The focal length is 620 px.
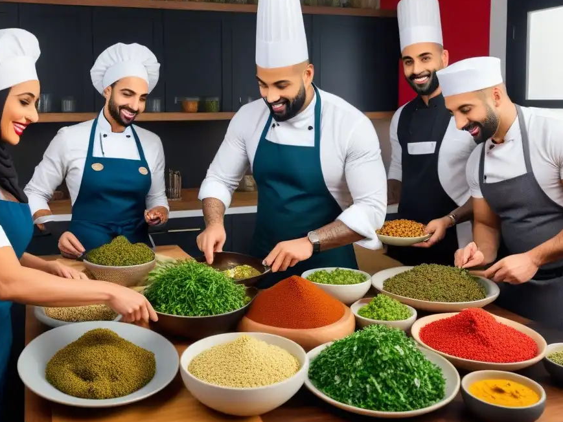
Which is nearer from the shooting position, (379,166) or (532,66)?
(379,166)

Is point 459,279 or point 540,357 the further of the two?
point 459,279

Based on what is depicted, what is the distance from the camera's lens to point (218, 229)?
233cm

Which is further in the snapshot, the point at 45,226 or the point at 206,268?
the point at 45,226

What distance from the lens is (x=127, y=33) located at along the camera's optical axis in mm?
4415

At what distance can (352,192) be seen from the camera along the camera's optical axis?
8.24ft

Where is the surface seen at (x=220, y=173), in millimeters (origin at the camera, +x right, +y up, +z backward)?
(-274, 171, -2797)

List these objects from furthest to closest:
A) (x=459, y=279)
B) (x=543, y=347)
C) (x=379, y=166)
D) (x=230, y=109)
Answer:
(x=230, y=109)
(x=379, y=166)
(x=459, y=279)
(x=543, y=347)

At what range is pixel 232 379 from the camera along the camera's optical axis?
51.8 inches

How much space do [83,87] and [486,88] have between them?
10.0 ft

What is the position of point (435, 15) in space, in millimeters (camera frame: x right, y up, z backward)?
(805, 1021, -3264)

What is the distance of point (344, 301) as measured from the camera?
1942 millimetres

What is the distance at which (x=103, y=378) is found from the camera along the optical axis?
1.38m

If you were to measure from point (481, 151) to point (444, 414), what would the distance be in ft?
4.30

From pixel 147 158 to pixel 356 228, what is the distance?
140 centimetres

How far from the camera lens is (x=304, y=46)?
2.48 meters

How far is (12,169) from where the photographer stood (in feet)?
5.41

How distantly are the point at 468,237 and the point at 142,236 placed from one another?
1.64 metres

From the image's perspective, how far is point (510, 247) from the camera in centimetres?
237

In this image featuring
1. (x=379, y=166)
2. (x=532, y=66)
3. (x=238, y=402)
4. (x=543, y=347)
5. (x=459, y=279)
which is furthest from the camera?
(x=532, y=66)

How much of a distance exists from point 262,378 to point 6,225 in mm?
817

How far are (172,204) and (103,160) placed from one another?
1450 mm

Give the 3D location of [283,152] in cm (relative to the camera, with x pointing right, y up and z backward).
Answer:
(1, 24, -259)
